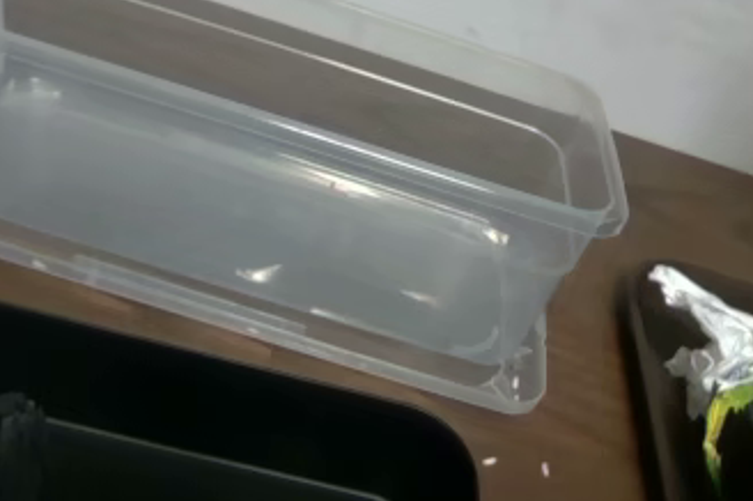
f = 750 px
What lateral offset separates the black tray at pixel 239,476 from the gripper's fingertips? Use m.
Left by 0.052 m
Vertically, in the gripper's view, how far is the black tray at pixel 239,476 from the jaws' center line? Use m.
Down by 0.139 m
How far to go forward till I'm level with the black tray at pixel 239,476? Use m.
0.119 m
